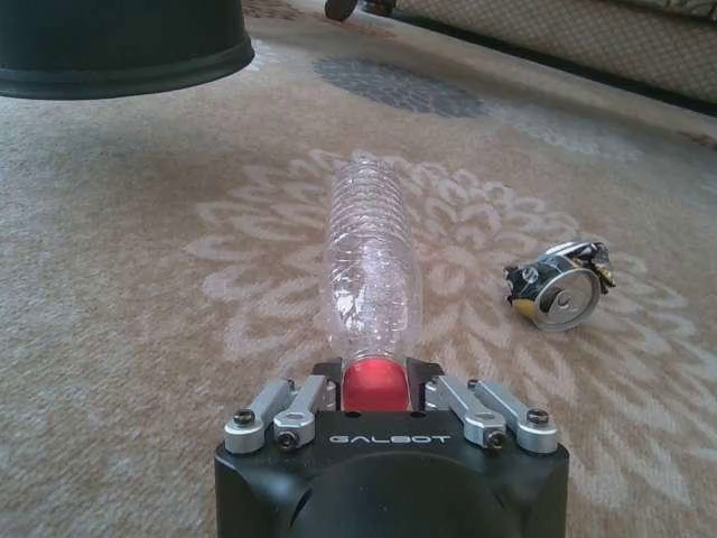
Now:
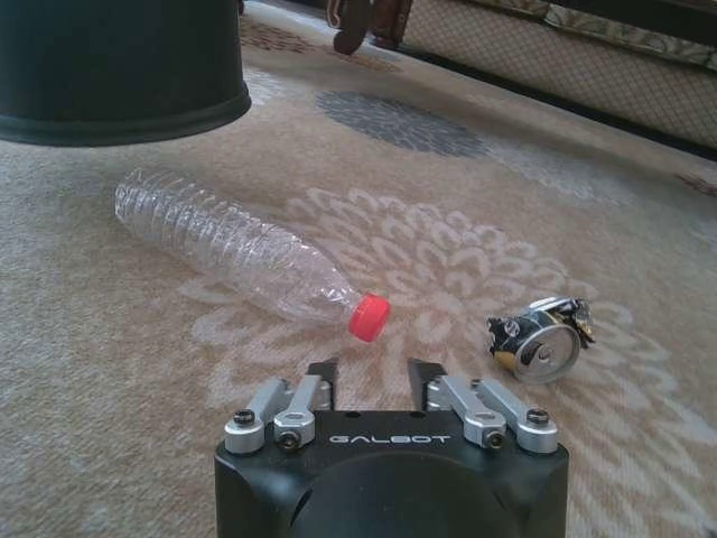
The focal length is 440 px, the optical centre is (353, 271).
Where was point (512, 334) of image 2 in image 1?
[530, 280]
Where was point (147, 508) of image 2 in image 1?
[170, 458]
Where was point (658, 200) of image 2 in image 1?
[664, 155]
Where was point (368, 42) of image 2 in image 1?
[360, 8]
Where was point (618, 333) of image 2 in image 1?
[634, 282]
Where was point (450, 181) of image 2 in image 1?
[454, 140]
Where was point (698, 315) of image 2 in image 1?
[712, 264]
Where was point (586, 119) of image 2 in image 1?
[586, 80]
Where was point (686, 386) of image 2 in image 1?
[705, 331]
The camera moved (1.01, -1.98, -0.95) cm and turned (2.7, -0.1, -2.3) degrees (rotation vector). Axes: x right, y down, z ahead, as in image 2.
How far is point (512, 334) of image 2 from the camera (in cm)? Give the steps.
In image 1: (530, 280)
Lens distortion: small
With the camera's turn undone = (530, 280) rotated by (-2.7, 0.1, 2.3) degrees = (530, 308)
Disparity in y = 308 - 334 = -26 px
Pixels from centre = 308 - 271 = 37 px
Depth = (focal length × move down - pixels from centre × move ahead) / disparity = (440 × (-1.98) - 37 × (-0.95)) / (-26) = (-871.2 - (-35.15)) / (-26) = -836.05 / (-26) = 32.2 cm
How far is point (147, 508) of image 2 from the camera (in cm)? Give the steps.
In image 1: (170, 458)
Lens distortion: small
With the camera's turn undone = (170, 458) rotated by (-2.7, 0.1, 2.3) degrees = (159, 475)
Disparity in y = 475 - 508 = -33 px
Pixels from centre = 475 - 271 = 204 px
Depth = (focal length × move down - pixels from centre × move ahead) / disparity = (440 × (-1.98) - 204 × (-0.95)) / (-33) = (-871.2 - (-193.8)) / (-33) = -677.4 / (-33) = 20.5 cm
